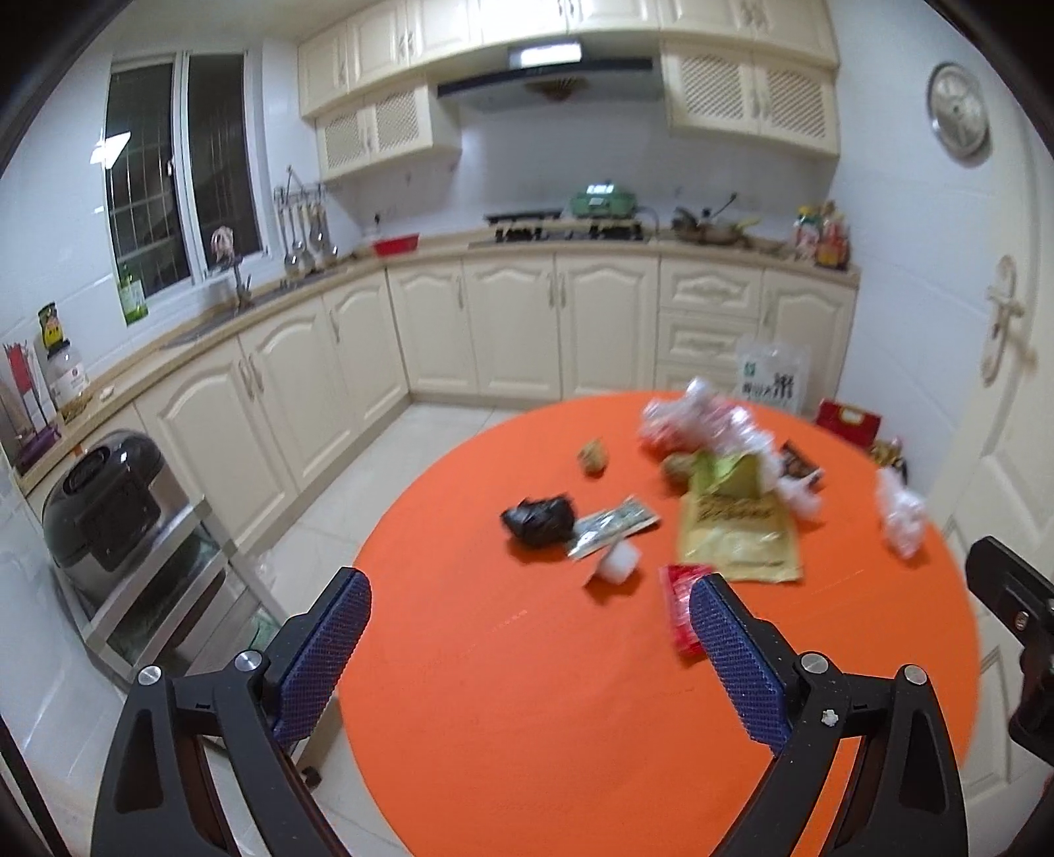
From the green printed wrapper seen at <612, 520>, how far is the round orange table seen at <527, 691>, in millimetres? 188
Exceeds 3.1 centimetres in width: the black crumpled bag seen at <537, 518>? yes
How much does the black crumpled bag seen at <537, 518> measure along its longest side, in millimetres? 67
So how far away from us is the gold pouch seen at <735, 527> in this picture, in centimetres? 34.9
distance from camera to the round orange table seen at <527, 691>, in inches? 10.2
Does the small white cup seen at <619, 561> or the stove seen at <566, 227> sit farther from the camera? stove
